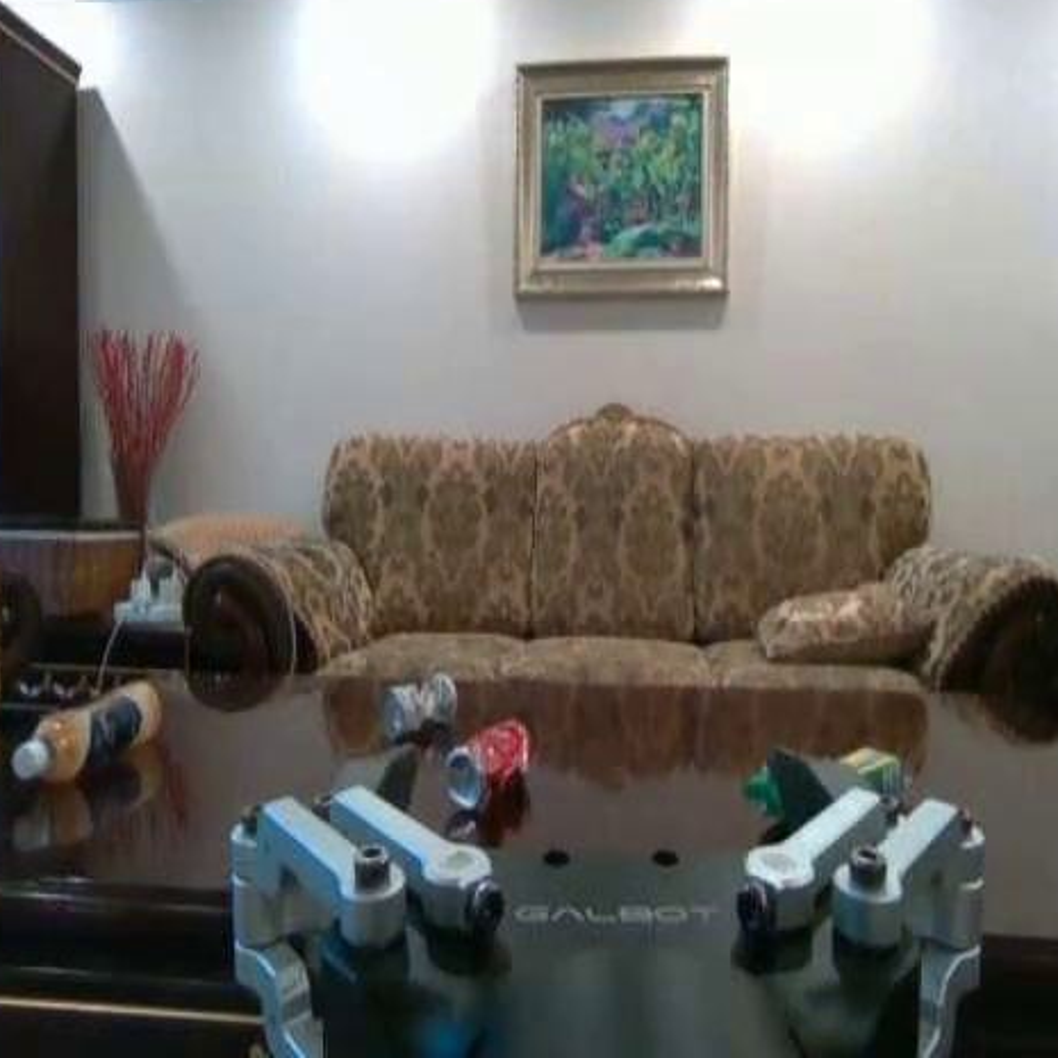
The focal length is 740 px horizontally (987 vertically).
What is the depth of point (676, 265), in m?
2.76
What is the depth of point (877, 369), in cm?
268.6
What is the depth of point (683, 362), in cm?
276.0
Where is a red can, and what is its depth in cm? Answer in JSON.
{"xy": [490, 756], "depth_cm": 85.7}
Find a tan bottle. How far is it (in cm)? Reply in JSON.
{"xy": [71, 740], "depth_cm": 90.4}
